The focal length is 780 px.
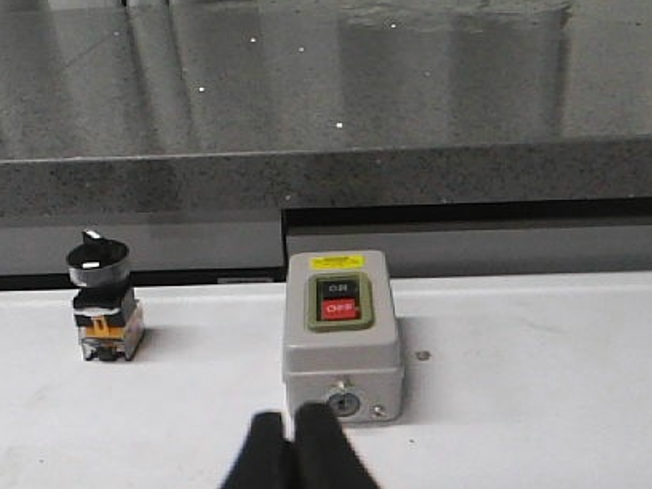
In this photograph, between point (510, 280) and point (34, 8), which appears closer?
point (510, 280)

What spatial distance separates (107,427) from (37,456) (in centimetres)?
3.6

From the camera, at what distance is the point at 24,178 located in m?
0.489

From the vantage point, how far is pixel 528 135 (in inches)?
18.62

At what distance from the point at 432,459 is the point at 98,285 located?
0.200 meters

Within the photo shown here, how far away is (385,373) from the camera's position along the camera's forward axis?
36.5cm

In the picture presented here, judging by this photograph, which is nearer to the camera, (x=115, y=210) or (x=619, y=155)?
(x=619, y=155)

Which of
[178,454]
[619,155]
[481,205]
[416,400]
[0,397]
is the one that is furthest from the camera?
[481,205]

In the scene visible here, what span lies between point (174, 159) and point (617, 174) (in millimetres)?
262

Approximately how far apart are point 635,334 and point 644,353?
1.9 cm

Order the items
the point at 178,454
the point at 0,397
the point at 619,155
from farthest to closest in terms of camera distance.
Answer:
1. the point at 619,155
2. the point at 0,397
3. the point at 178,454

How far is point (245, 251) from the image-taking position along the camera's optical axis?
20.23 inches

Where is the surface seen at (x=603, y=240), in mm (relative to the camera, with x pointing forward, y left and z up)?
(493, -171, 2)

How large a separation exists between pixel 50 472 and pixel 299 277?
157 mm

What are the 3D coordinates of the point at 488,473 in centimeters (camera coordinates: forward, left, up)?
(34.5, -7.1, -10.0)

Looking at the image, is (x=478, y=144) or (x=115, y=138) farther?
(x=115, y=138)

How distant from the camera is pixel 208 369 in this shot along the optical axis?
0.434 meters

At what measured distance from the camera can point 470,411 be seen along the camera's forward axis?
1.262 feet

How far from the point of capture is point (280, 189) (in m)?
0.481

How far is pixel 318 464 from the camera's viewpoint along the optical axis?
94mm

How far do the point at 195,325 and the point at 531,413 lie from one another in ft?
0.678

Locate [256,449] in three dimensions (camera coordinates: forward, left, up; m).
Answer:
(0.098, 0.009, -0.026)

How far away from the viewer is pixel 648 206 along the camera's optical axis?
0.481 metres
